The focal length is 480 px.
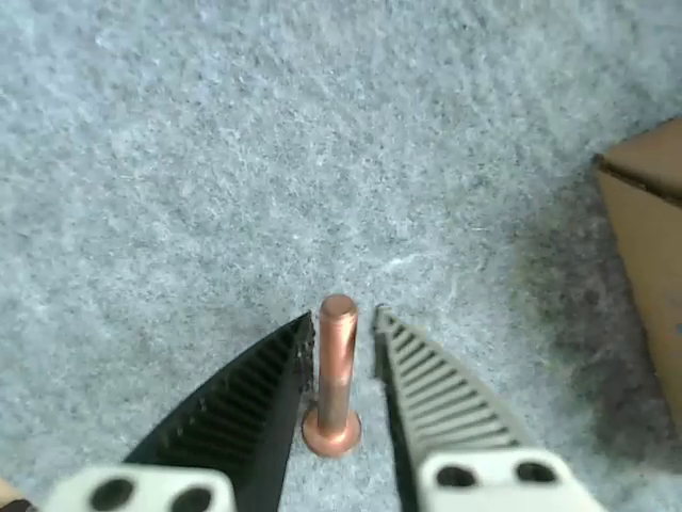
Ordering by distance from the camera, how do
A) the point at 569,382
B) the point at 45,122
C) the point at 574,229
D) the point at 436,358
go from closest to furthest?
1. the point at 436,358
2. the point at 45,122
3. the point at 574,229
4. the point at 569,382

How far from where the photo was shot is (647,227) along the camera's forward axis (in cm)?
12.7

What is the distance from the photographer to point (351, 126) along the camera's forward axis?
133 mm

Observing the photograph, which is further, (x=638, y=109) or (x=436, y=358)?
(x=638, y=109)

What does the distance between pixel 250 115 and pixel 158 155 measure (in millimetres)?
28

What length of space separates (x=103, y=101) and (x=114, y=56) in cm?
1.2

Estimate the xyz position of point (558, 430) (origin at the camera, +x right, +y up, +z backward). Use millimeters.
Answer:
(81, -65, -181)

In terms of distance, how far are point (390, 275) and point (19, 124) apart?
11.1 centimetres

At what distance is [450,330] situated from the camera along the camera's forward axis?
0.526 feet

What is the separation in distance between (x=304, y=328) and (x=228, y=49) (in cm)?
7.4

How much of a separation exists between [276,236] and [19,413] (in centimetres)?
10.7

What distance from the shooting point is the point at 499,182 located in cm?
14.2

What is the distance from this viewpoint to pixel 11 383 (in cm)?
15.6

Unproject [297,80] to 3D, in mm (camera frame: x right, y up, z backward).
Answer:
(-12, 47, -128)

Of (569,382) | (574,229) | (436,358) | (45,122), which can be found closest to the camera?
(436,358)

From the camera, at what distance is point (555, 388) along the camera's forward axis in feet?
0.568

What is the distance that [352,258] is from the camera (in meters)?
0.148

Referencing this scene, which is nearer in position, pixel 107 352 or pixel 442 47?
pixel 442 47

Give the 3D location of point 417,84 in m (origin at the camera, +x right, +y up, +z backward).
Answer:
(0.020, 0.046, -0.130)

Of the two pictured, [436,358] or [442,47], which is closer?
[436,358]

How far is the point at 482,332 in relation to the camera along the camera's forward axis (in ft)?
0.531

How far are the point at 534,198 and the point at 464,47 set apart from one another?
49 millimetres

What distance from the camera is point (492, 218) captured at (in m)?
0.146
